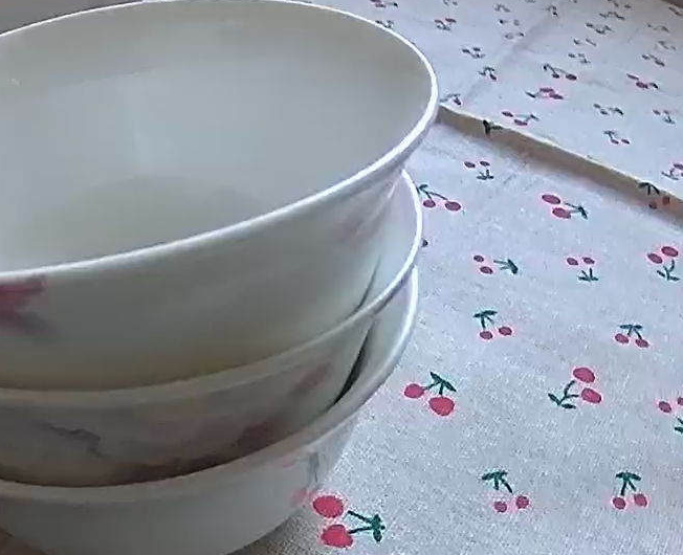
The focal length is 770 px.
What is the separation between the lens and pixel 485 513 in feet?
0.545

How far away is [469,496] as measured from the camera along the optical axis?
0.170 m

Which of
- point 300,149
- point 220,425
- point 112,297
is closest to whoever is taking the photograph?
point 112,297

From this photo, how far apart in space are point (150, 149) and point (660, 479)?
0.143m

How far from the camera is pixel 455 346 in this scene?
209mm

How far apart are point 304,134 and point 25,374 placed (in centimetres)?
8.6

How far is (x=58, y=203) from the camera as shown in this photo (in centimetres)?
16.7

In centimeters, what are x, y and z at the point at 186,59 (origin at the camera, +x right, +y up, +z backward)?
(-3.4, 5.0, -17.0)

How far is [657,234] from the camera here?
0.263 m

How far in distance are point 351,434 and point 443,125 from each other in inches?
6.46

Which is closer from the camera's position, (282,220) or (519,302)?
(282,220)

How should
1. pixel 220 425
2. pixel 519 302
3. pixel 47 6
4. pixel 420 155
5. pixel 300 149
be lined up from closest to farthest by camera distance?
pixel 220 425 → pixel 300 149 → pixel 519 302 → pixel 420 155 → pixel 47 6

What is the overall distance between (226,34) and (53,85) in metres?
0.040

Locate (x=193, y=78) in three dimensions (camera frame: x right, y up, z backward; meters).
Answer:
(-0.032, 0.046, -0.170)

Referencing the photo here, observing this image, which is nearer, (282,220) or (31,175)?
(282,220)

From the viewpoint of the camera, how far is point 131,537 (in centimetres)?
12.2

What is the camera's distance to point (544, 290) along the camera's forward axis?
0.232 m

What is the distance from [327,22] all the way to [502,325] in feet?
0.335

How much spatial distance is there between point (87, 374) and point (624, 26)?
43.9 centimetres

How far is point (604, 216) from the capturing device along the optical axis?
0.267 m

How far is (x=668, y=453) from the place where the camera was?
0.184m

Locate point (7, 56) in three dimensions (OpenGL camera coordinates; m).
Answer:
(-0.073, 0.053, -0.160)
